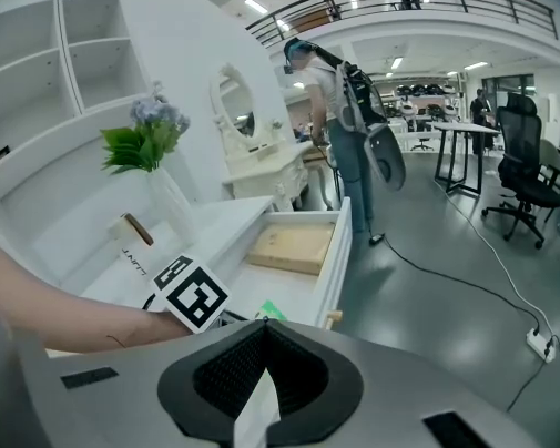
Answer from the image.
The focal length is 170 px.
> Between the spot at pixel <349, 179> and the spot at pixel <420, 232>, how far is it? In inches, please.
roughly 29.7 inches
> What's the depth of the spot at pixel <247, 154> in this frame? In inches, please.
roughly 47.5 inches
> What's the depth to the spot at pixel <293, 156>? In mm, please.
roughly 1140 millimeters
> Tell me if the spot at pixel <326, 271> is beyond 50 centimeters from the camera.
no
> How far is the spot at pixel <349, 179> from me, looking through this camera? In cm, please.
roughly 124.9 centimeters
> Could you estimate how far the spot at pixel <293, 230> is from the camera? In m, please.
roughly 0.501 meters
